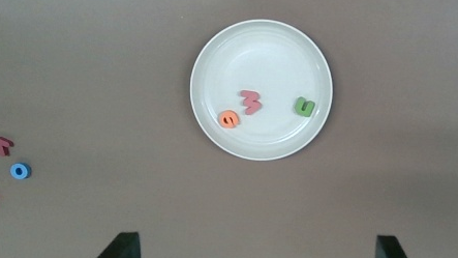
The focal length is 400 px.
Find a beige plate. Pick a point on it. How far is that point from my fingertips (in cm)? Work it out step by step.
Where the fingertips would meet: pixel (261, 243), depth ~ 16.4 cm
Beige plate: pixel (254, 55), depth ~ 56.8 cm
Ahead = object depth - fingertip depth = 56.8 - 16.4 = 40.4 cm
Right of the fingertips ~ -3.6 cm
Down from the fingertips ~ -12.0 cm
Straight-line distance = sqrt(ahead**2 + right**2 + down**2) = sqrt(40.4**2 + (-3.6)**2 + (-12.0)**2) = 42.3 cm
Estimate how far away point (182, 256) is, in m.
0.628
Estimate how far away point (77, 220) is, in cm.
61.7
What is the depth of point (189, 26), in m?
0.568
